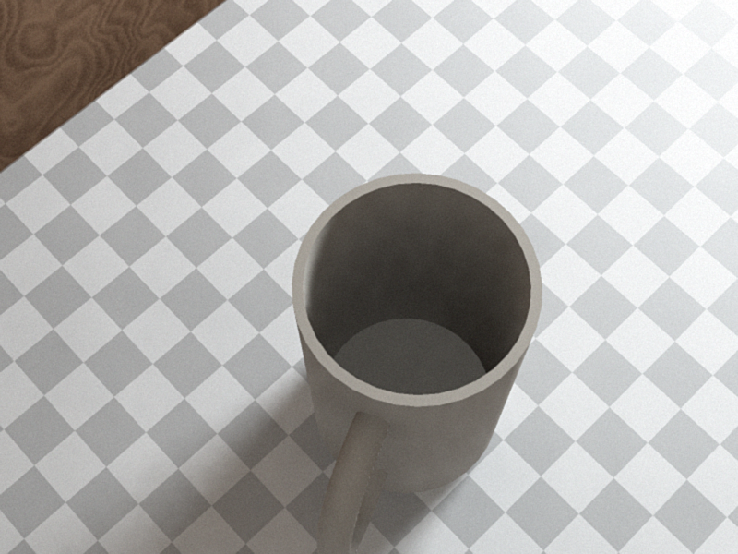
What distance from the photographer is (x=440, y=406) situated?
0.915 feet

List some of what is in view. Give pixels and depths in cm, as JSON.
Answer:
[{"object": "mug", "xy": [412, 328], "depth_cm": 40.1}]

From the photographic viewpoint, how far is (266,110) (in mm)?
441

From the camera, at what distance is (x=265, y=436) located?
0.391 meters

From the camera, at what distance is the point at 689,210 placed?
16.66 inches

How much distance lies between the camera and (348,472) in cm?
28.7

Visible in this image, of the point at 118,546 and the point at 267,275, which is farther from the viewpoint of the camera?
the point at 267,275

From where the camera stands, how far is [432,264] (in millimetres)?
353

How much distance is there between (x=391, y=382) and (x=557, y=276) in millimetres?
77

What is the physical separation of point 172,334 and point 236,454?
5.2cm

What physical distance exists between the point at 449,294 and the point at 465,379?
0.132 ft

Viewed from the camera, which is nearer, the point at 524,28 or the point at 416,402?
the point at 416,402

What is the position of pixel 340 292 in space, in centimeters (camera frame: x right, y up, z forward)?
(-0.9, -0.5, 35.1)

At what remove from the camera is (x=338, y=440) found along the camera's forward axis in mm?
351

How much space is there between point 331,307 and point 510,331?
5.9 cm

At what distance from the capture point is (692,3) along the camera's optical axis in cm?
45.9

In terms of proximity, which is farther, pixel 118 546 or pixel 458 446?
pixel 118 546

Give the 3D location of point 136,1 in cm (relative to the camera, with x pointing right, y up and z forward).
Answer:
(-12.1, 14.4, 56.9)
